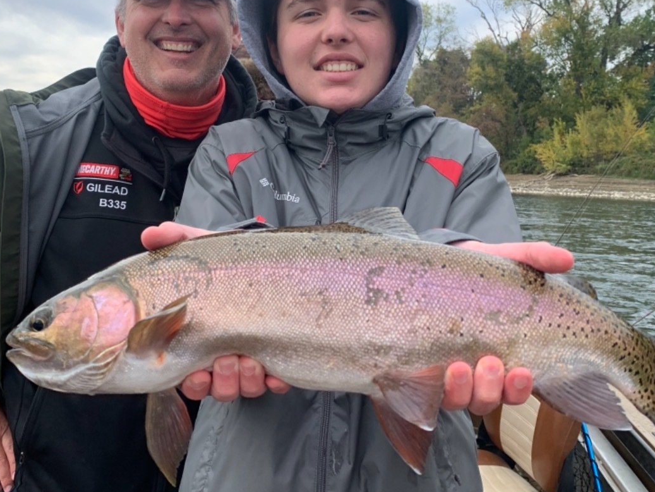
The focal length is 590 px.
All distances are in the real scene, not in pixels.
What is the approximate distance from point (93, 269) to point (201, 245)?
995mm

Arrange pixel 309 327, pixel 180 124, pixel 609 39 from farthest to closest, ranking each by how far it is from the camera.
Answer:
pixel 609 39
pixel 180 124
pixel 309 327

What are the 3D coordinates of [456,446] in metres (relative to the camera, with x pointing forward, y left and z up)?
(2.16, -0.46, -0.71)

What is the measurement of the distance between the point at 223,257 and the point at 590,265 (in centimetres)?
1555

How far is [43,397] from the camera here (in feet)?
9.23

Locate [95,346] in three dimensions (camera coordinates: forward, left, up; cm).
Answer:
(213, 83, -36)

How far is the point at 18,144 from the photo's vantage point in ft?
8.76

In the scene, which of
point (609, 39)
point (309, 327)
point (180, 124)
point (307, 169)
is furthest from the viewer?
point (609, 39)

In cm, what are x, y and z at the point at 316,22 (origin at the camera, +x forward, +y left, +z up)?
(260, 5, 101)

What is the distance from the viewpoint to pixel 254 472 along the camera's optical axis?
199cm

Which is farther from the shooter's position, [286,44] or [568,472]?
[568,472]

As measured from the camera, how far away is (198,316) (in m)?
2.08

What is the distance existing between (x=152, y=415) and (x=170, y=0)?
2180 mm

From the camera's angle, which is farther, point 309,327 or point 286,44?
point 286,44

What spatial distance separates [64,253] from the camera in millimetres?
2843

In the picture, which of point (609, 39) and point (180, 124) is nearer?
point (180, 124)

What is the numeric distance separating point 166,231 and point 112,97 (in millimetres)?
1265

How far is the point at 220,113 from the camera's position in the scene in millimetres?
3373

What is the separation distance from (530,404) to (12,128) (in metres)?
3.72

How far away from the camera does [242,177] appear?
241 centimetres

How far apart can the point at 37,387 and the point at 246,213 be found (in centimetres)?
140

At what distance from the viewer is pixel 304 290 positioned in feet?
6.83

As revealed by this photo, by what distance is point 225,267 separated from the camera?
211 cm
